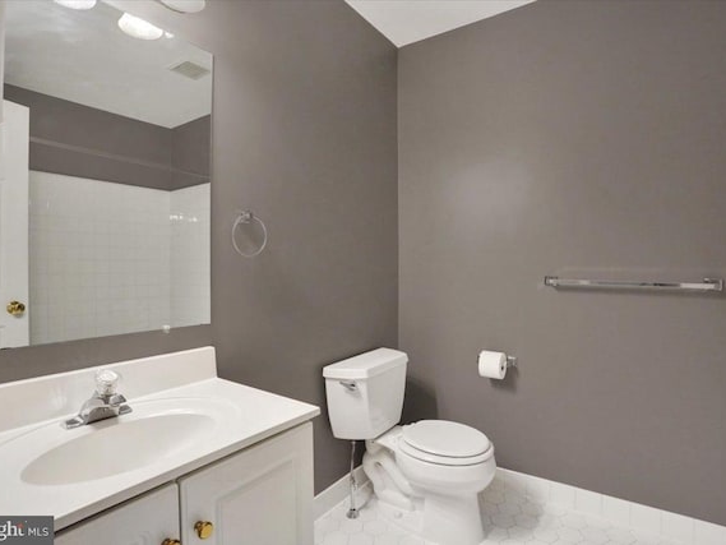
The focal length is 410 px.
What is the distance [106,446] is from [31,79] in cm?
93

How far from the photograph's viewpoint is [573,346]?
77.8 inches

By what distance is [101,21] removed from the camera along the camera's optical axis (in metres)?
1.18

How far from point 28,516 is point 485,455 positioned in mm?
1478

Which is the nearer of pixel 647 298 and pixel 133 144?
pixel 133 144

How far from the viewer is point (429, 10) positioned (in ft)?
6.96

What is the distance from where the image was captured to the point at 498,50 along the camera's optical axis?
216cm

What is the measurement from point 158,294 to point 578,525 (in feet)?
6.72

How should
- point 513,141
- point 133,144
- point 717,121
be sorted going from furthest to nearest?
point 513,141
point 717,121
point 133,144

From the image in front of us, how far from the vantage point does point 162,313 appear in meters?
1.32

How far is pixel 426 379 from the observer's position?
242cm

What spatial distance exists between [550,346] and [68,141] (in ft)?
6.80

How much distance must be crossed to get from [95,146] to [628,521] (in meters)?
2.55

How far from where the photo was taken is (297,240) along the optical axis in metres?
1.78

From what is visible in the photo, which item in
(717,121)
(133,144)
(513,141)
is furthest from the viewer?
(513,141)

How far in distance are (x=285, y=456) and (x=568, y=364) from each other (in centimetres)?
152

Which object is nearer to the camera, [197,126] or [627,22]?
[197,126]

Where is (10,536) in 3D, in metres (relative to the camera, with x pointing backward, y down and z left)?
(-0.65, 0.40, 0.54)

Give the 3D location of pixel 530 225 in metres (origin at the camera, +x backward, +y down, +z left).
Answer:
(-2.08, -0.24, -0.85)

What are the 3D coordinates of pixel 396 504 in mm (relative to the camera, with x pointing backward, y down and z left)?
(-1980, 1113, -161)

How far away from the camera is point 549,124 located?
6.64 ft

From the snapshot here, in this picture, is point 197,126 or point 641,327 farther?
point 641,327

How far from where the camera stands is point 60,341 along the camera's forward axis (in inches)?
43.6
